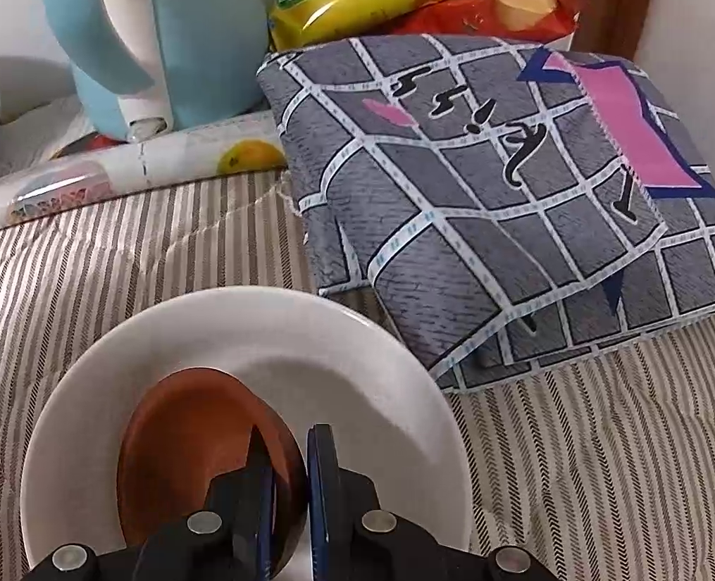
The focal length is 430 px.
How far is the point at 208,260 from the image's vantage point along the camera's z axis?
20.6cm

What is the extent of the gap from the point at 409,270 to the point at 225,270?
101 mm

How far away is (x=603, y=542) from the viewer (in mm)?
137

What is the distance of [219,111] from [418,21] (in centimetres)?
14.9

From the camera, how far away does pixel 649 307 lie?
0.632ft

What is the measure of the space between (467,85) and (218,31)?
0.146 m

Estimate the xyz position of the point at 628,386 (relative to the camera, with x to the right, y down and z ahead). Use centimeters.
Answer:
(13.5, 4.3, 18.0)

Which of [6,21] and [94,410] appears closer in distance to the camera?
[94,410]

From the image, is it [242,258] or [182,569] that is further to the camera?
[242,258]

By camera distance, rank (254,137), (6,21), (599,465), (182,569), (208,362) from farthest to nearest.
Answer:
(6,21), (254,137), (599,465), (208,362), (182,569)

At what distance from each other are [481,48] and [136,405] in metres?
0.227

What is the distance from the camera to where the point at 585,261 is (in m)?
0.182

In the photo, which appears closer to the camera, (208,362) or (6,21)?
(208,362)

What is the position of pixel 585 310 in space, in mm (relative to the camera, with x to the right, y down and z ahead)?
(111, 7, 189)

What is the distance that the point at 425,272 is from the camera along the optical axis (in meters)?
0.138

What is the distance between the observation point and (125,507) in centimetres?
10.1

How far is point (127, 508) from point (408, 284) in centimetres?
11.2

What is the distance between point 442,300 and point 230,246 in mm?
120

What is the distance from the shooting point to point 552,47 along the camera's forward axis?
0.678 feet

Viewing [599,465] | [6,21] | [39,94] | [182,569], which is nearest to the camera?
[182,569]

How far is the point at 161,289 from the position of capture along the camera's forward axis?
19.6 centimetres

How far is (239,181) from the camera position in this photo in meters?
0.238

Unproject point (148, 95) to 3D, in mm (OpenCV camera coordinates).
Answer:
(-116, -117, 213)
